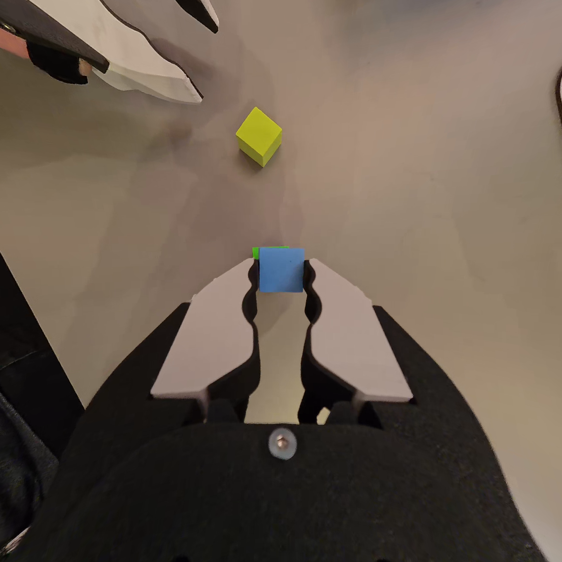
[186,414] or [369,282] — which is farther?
[369,282]

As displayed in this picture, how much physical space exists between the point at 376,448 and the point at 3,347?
0.345 meters

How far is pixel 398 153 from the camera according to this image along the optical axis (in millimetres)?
207

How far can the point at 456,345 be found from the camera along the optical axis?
0.758 feet

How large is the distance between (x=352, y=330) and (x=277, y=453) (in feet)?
0.147

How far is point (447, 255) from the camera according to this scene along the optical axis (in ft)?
0.722

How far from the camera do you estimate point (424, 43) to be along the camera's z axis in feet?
0.648

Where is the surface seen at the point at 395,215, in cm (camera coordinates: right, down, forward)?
(10.4, -6.0, 21.4)

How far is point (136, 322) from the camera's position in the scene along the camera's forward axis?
0.214 meters

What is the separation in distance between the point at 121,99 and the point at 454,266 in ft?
1.061

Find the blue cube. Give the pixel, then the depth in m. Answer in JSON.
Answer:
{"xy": [281, 270], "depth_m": 0.131}

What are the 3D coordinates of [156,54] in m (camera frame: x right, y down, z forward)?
(-0.074, -0.135, 0.140)

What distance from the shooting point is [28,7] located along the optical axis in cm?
10.7

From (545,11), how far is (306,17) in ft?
0.663

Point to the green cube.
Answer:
(255,251)

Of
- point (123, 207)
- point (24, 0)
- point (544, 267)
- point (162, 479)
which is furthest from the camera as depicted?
point (544, 267)

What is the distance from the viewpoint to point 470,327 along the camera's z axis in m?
0.229

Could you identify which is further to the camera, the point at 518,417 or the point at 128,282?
the point at 518,417

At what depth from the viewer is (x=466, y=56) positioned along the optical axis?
200 mm
